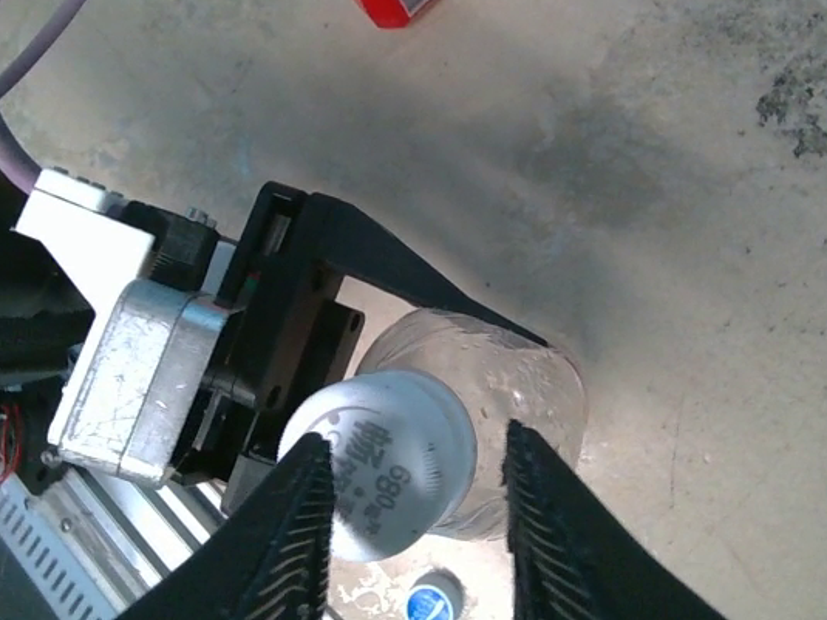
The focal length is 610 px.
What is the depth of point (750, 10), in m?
0.339
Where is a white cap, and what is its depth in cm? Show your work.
Position in the image: (396, 427)
Opposite edges: (343, 382), (426, 529)
Size in pixels = √((426 - 343)² + (529 - 382)²) = 169 px
True size ≈ 2.8 cm
Distance = focal length × true size / size in pixels = 610 × 2.8 / 169 = 10.1 cm
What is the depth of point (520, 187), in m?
0.366
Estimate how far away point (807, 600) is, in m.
0.291
